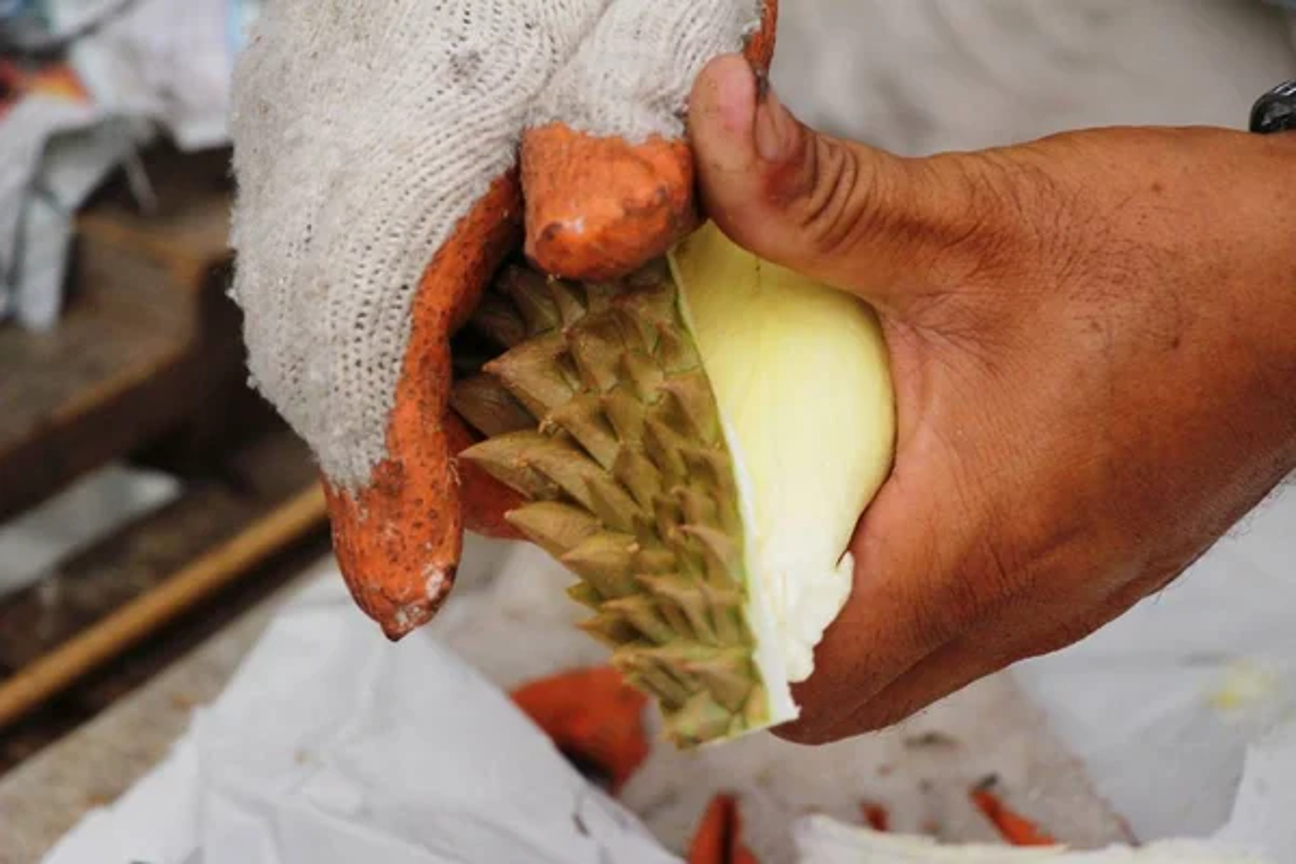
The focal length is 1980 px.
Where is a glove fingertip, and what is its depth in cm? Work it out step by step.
Position in the image: (603, 201)
Endpoints: (528, 204), (692, 197)
Span in the image = √((692 - 528)² + (204 - 197)²) = 164 px
Physical span ≈ 3.0 cm
Distance from the camera = focal length × physical span / span in the image = 1980 × 3.0 / 164 = 36.2 cm
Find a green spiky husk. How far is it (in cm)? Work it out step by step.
Position in the image: (625, 482)
Endpoints: (530, 271), (729, 733)
Span in the image = √((729 - 530)² + (733 - 271)²) = 503 px
Physical span ≈ 10.0 cm
Distance from the camera = focal length × physical span / span in the image = 1980 × 10.0 / 503 = 39.4 cm
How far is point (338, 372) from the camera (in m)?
0.383
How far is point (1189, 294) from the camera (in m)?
0.386
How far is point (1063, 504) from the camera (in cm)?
39.6
